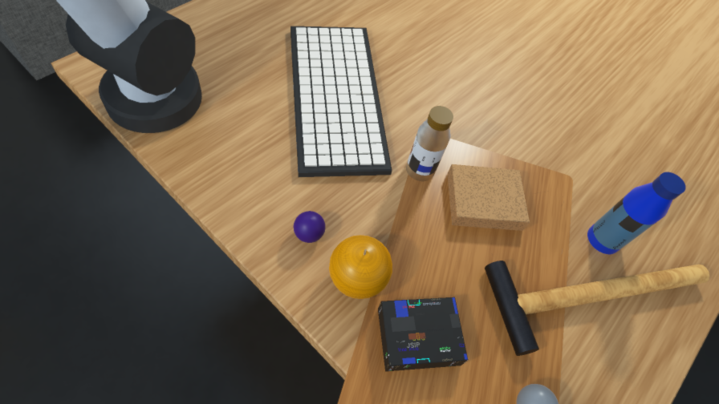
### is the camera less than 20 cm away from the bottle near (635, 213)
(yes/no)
no

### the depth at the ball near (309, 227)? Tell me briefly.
56.6 cm or so.

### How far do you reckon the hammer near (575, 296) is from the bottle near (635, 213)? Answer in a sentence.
It comes to 12.2 cm.

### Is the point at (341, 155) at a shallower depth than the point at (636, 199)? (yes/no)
no

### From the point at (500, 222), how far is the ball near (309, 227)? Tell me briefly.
approx 25.4 cm

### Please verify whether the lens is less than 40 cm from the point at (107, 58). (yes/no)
no

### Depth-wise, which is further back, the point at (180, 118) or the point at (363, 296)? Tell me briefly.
the point at (180, 118)

